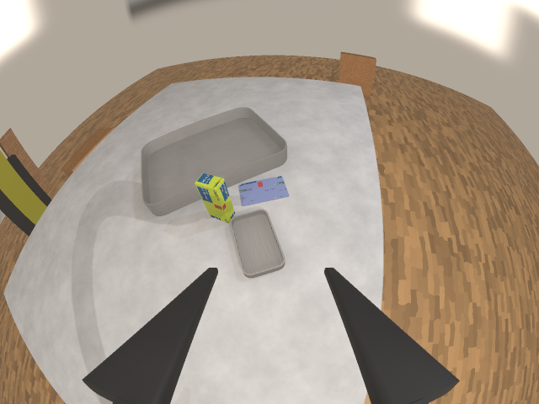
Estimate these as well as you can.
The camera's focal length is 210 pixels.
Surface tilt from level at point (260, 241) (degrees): 0
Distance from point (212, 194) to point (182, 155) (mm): 245
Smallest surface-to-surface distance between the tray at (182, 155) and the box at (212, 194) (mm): 34
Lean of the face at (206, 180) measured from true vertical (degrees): 90
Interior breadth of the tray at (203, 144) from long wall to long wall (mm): 235
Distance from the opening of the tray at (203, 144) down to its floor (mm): 33
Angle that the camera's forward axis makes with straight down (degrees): 39
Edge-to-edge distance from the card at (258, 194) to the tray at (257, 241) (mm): 23
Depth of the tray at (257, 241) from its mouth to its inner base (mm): 10
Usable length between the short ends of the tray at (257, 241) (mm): 100
